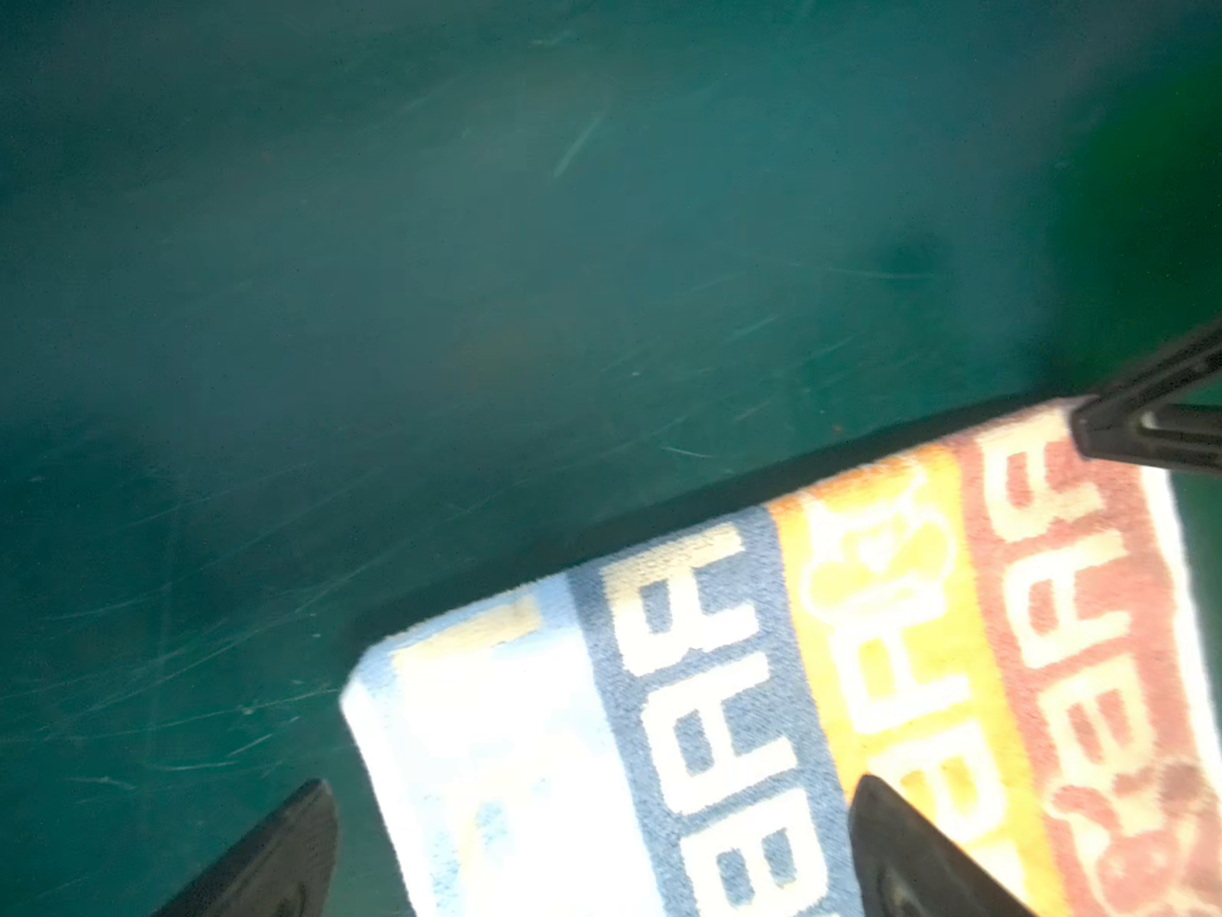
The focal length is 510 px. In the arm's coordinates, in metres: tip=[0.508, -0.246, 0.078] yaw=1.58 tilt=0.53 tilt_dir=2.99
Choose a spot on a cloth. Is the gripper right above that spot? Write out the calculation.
Cloth: at (623, 733)
Going straight down, the gripper lands at: (571, 676)
Error right in the picture ≈ 0.015 m
Error up in the picture ≈ -0.016 m
Picture right, in the arm's axes = (cos(yaw), sin(yaw)) = (cos(1.58), sin(1.58)) = (-0.009, 1.000)
Picture up, in the arm's axes = (-sin(yaw), cos(yaw)) = (-1.000, -0.009)
Move = error right × picture right + error up × picture up = 0.015 × (-0.009, 1.000) + (-0.016) × (-1.000, -0.009) = (0.016, 0.015) m
New position = tip + move = (0.508, -0.246) + (0.016, 0.015) = (0.524, -0.231) m
Distance to move = √(0.016² + 0.015²) = 0.022 m
Lined up (within 0.02 m)? 0.022 ≥ 0.02, so no
